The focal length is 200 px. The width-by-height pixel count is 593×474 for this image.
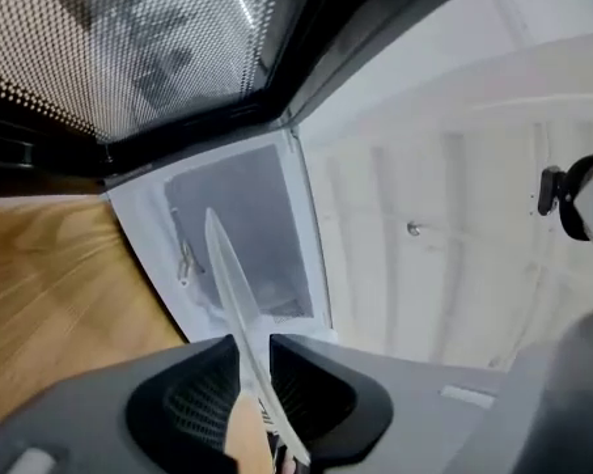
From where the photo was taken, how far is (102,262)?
0.470 feet

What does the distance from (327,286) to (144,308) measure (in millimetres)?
277

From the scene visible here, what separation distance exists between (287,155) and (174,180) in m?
0.14

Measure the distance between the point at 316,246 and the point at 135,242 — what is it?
9.73 inches

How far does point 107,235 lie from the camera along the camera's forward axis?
164mm

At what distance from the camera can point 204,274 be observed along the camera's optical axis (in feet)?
0.82

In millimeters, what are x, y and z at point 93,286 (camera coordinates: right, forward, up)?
(-186, 120, -47)

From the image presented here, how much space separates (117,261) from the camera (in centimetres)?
16.9

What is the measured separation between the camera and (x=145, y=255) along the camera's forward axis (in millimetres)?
201

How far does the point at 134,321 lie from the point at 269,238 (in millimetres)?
201

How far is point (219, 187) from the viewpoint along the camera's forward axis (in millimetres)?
219

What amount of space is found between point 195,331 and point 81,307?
196 millimetres

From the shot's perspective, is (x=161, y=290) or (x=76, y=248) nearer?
(x=76, y=248)

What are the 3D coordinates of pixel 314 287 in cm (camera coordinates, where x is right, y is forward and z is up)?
(3.2, 32.6, -8.3)

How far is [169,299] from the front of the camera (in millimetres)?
234

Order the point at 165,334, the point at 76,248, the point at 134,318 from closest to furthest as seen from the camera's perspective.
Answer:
1. the point at 76,248
2. the point at 134,318
3. the point at 165,334

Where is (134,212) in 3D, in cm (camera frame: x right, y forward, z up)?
(-18.6, 18.0, 3.0)

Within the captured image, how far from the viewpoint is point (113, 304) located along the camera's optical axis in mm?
139

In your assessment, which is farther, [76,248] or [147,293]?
[147,293]

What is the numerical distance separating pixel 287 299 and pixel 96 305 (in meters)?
0.27

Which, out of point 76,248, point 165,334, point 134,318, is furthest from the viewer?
point 165,334

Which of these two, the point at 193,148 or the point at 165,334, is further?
the point at 165,334

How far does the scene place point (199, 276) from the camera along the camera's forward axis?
24.9 cm
